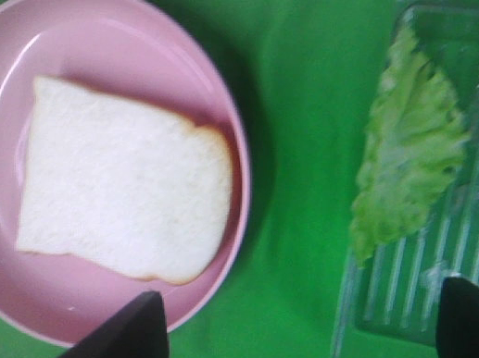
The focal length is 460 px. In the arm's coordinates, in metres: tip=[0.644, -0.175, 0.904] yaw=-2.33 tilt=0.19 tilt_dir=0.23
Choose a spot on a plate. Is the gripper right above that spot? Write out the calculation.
Plate: at (110, 43)
Where the gripper would land: (329, 183)
Gap right in the image ≈ -0.132 m
Gap up in the image ≈ 0.078 m
Image right, in the arm's axes = (cos(yaw), sin(yaw)) = (cos(-2.33), sin(-2.33)) = (-0.688, -0.725)
Image up, in the arm's axes = (-sin(yaw), cos(yaw)) = (0.725, -0.688)
Move = gap right × image right + gap up × image up = -0.132 × (-0.688, -0.725) + 0.078 × (0.725, -0.688) = (0.147, 0.042) m
Goal = tip + move = (0.644, -0.175) + (0.147, 0.042) = (0.791, -0.133) m
Distance to move = √(0.147² + 0.042²) = 0.153 m
Lined up (within 0.02 m)? 0.153 ≥ 0.02, so no
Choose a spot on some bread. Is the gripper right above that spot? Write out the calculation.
Bread: at (127, 191)
Where the gripper would land: (329, 183)
Gap right in the image ≈ -0.113 m
Gap up in the image ≈ -0.003 m
Image right, in the arm's axes = (cos(yaw), sin(yaw)) = (cos(-2.33), sin(-2.33)) = (-0.688, -0.725)
Image up, in the arm's axes = (-sin(yaw), cos(yaw)) = (0.725, -0.688)
Move = gap right × image right + gap up × image up = -0.113 × (-0.688, -0.725) + (-0.003) × (0.725, -0.688) = (0.076, 0.084) m
Goal = tip + move = (0.644, -0.175) + (0.076, 0.084) = (0.720, -0.091) m
Distance to move = √(0.076² + 0.084²) = 0.113 m
Lined up (within 0.02 m)? 0.113 ≥ 0.02, so no
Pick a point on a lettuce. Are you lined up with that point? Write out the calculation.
Lettuce: at (417, 135)
Where the gripper would land: (329, 183)
Gap right in the image ≈ 0.047 m
Gap up in the image ≈ 0.031 m
Image right, in the arm's axes = (cos(yaw), sin(yaw)) = (cos(-2.33), sin(-2.33)) = (-0.688, -0.725)
Image up, in the arm's axes = (-sin(yaw), cos(yaw)) = (0.725, -0.688)
Move = gap right × image right + gap up × image up = 0.047 × (-0.688, -0.725) + 0.031 × (0.725, -0.688) = (-0.010, -0.055) m
Goal = tip + move = (0.644, -0.175) + (-0.010, -0.055) = (0.634, -0.230) m
Distance to move = √((-0.010)² + (-0.055)²) = 0.056 m
Lined up (within 0.02 m)? 0.056 ≥ 0.02, so no
